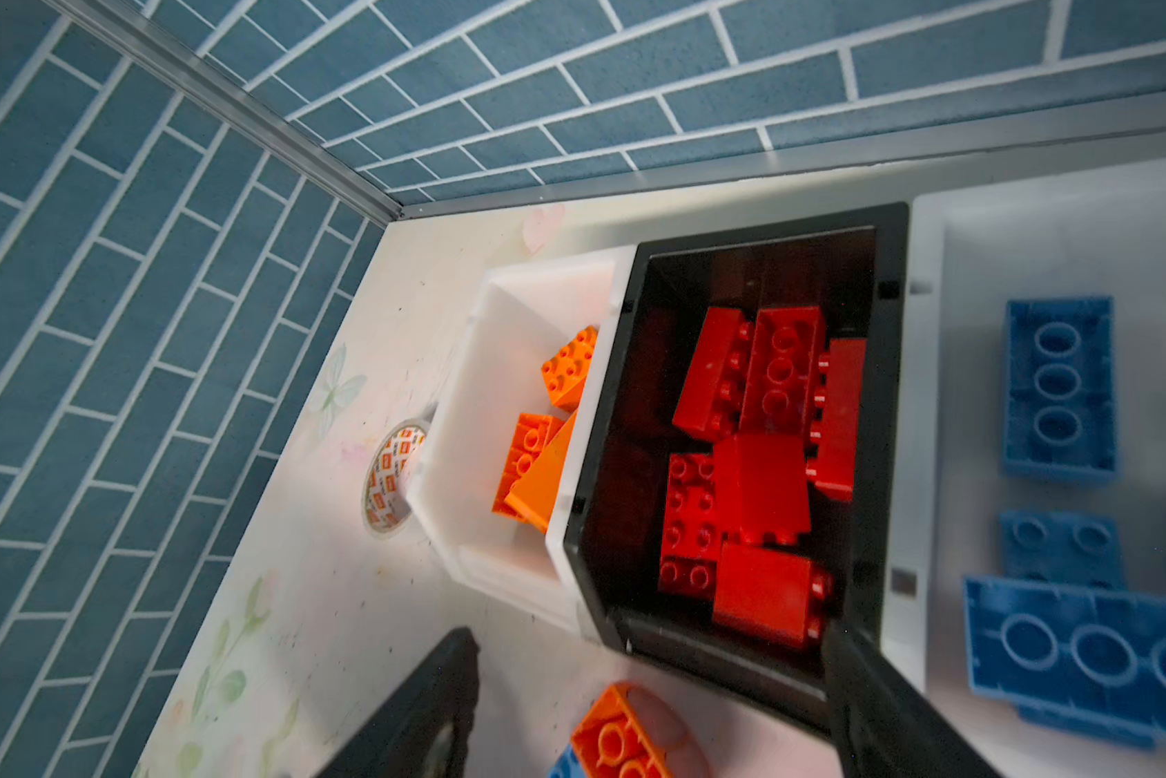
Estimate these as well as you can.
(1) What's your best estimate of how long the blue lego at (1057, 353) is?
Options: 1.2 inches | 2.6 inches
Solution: 2.6 inches
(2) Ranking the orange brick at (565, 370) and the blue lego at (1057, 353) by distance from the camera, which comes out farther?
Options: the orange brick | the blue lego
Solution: the orange brick
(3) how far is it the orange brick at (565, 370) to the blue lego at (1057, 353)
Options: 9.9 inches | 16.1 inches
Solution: 9.9 inches
